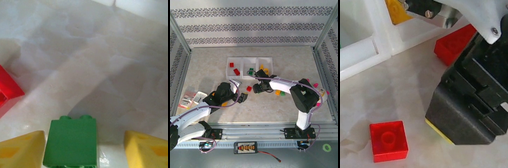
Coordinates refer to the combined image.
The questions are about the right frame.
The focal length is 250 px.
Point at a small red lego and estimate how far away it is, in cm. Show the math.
Location: (389, 141)
Endpoints: (386, 122), (391, 160)
Span in pixels = √((391 − 386)² + (160 − 122)²) = 38 px
Actual span ≈ 3.6 cm
Distance from the camera = focal length × actual span / span in pixels = 250 × 3.6 / 38 = 23.7 cm
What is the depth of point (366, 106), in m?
0.270
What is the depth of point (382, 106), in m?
0.272
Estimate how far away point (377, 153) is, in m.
0.220
